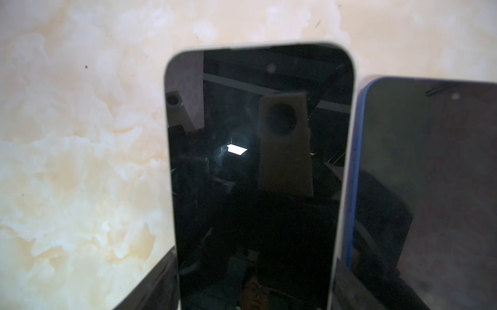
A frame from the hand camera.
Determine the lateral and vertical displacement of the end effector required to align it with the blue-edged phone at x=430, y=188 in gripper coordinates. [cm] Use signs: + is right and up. 9.6, 3.3
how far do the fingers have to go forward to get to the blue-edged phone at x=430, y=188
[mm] 10
